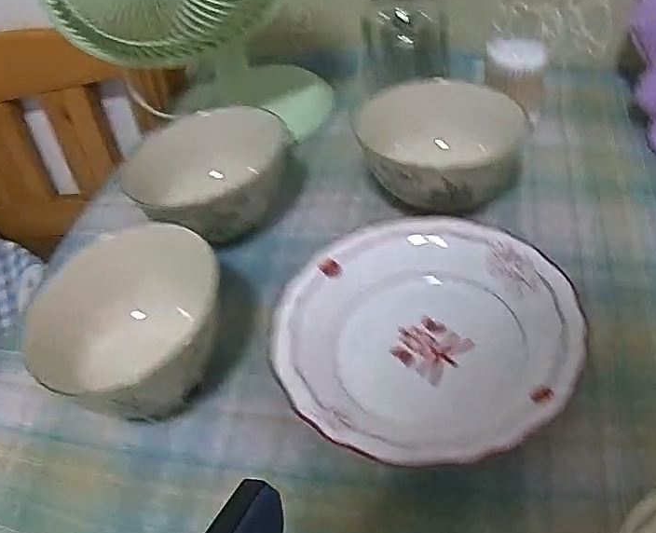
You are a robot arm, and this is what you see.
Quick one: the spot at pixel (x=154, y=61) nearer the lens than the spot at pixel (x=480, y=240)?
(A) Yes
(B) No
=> (B)
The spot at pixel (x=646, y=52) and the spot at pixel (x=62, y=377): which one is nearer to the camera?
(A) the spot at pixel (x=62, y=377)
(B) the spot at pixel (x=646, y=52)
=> (A)
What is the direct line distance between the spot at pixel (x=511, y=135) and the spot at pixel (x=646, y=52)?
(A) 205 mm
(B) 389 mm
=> (A)
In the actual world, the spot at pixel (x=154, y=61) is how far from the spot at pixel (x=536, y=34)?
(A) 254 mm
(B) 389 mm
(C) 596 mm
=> (B)
